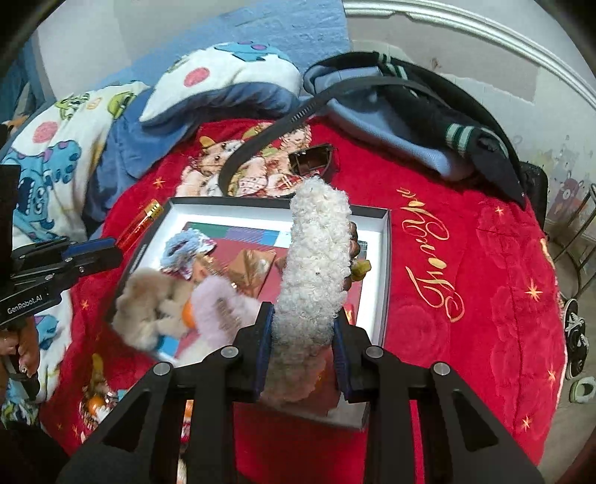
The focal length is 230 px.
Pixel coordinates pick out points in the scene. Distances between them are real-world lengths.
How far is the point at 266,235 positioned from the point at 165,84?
43.3cm

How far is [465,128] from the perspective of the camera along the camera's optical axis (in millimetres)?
216

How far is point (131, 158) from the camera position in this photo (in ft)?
1.28

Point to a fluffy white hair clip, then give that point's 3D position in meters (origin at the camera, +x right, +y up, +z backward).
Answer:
(317,261), at (0.011, -0.009, -0.110)

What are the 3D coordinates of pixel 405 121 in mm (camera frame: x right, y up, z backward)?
(177, 195, -295)

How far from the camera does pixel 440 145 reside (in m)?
0.25

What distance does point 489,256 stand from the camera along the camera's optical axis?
0.622ft

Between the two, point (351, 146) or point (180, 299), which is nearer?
point (180, 299)

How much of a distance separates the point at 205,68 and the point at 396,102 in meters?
0.39

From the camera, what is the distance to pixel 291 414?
13.8 cm

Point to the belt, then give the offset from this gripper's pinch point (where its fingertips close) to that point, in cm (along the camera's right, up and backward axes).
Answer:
(268,134), offset (-5.1, 24.5, -27.0)

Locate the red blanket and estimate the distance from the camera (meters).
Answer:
(466, 261), 0.195 meters

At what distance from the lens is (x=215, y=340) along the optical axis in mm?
139

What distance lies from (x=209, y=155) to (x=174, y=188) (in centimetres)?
10.6

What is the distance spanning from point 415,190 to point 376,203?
6.1 cm

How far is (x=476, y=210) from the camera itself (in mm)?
228

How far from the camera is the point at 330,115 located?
1.211 feet

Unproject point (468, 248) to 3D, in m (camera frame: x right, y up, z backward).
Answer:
(0.197, -0.006, -0.203)

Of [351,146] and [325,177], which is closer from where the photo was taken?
[325,177]

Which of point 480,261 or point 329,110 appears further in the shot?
point 329,110
